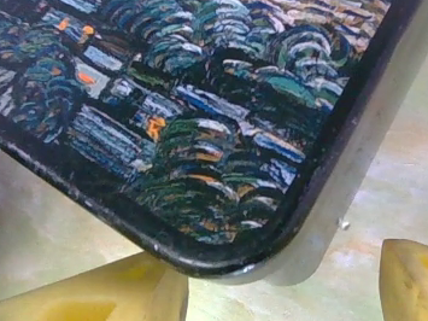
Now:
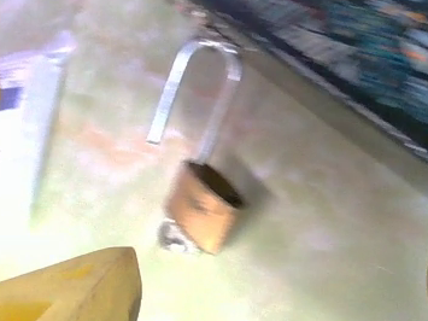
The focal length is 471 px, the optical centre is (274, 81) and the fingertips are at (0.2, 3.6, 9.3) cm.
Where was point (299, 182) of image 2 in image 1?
[2, 203]
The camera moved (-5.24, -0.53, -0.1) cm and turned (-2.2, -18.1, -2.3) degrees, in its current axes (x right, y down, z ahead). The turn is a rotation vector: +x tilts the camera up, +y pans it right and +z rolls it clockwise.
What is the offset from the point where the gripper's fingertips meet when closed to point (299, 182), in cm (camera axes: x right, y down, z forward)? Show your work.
In image 1: (2, 203)
Lens distortion: small
With the camera's turn undone = (2, 203) rotated by (2.2, 18.1, 2.3) degrees = (172, 164)
Shift in x = 172 - 299 = -127 px
Pixels from centre = 172 - 274 = -102 px
Depth = (focal length · move right - pixels from centre · move ahead) / shift = (471 · (-5.24) - (-102) · (-0.1)) / (-127) = (-2468.04 - 10.2) / (-127) = -2478.24 / (-127) = 19.5 cm
Right of the camera = (x - centre x) · depth / focal length = (299 - 274) · 19.5 / 471 = 1.0 cm
Down from the camera = (y - centre y) · depth / focal length = (182 - 81) · 19.5 / 471 = 4.2 cm
Offset = (right, down, depth) - fingertips = (1.0, 4.2, 19.5) - (0.2, 3.6, 9.3) = (0.8, 0.6, 10.2) cm
Is that point where the fingertips would close? no
